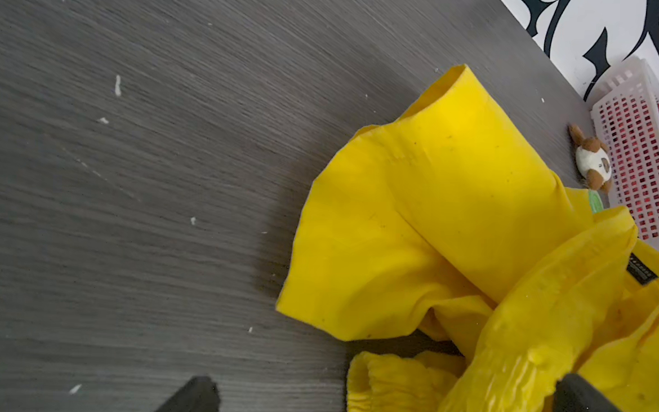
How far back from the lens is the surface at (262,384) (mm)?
197

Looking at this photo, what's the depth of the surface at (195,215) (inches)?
7.7

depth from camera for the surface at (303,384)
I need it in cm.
20.9

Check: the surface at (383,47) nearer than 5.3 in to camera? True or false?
false

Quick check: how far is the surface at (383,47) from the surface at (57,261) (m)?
0.261

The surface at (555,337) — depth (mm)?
159

